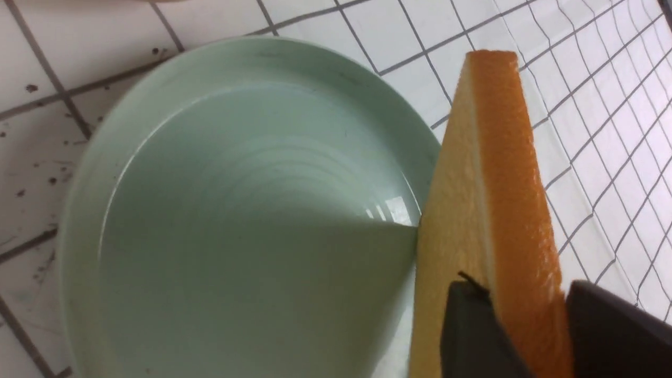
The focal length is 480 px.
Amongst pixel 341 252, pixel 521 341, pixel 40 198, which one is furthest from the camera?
pixel 341 252

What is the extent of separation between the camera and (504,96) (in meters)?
0.13

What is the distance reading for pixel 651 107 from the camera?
0.52 m

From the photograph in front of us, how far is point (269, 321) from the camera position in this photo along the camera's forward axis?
191mm

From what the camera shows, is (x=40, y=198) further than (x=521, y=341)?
Yes

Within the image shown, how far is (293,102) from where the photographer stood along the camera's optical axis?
22.4 centimetres

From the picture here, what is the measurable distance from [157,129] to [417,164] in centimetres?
13.0

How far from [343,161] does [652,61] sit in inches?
19.44

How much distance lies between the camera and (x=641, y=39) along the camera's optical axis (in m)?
0.54

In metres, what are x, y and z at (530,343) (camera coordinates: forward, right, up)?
(0.088, 0.036, -0.029)

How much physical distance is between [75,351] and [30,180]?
56 mm

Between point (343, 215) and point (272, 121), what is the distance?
0.183ft

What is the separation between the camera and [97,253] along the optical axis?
0.16 meters

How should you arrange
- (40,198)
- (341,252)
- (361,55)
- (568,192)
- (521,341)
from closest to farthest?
(521,341), (40,198), (341,252), (361,55), (568,192)

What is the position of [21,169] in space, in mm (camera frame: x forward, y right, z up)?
(153, -100, 6)

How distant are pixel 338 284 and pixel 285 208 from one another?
4.3 cm

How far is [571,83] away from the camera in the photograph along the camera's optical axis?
16.72 inches

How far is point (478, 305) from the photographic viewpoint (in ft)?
0.33

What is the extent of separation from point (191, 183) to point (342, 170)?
79mm

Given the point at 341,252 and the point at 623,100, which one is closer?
the point at 341,252

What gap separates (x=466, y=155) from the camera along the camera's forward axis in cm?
13.3

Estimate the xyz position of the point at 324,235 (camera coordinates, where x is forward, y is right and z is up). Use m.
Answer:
(0.219, -0.005, -0.022)

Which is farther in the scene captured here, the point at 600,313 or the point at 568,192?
the point at 568,192
